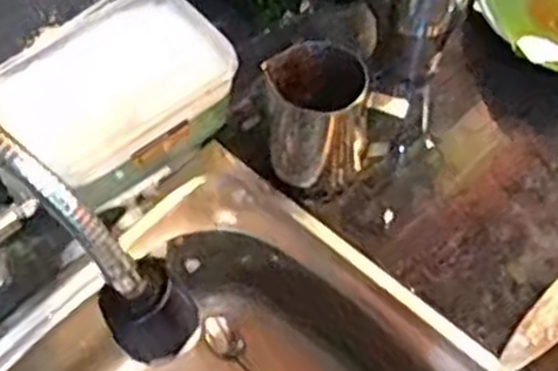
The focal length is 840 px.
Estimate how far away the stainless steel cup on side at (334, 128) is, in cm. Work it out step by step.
Endpoints: (328, 41), (328, 194)
Real size ≈ 13.0 cm
Apparent size = 194 − 41 = 153 px
Depth = focal length × real size ÷ apparent size = 840 × 13.0 ÷ 153 = 71.4 cm
